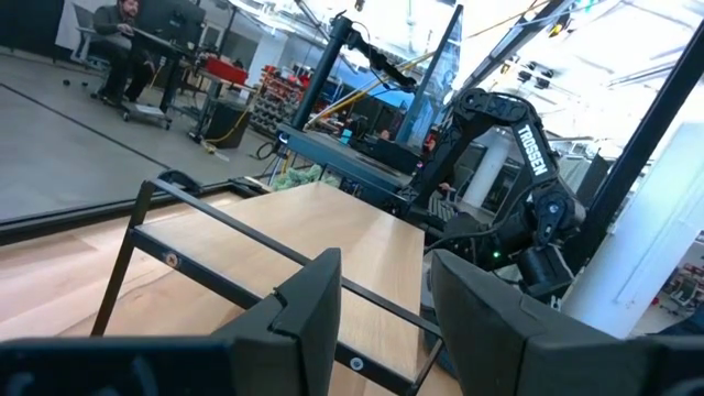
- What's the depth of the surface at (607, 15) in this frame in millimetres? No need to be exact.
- About 2995 mm.
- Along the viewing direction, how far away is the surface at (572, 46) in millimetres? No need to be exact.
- About 3267 mm.
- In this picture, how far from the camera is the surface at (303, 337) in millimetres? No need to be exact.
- About 61 mm.
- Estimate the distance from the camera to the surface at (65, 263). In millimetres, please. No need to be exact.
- About 379 mm.
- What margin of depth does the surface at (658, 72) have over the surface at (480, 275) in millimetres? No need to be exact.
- About 2921 mm.
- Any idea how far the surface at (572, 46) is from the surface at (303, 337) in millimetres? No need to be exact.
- About 4061 mm.
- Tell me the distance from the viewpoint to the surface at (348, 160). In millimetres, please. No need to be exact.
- About 1122 mm.
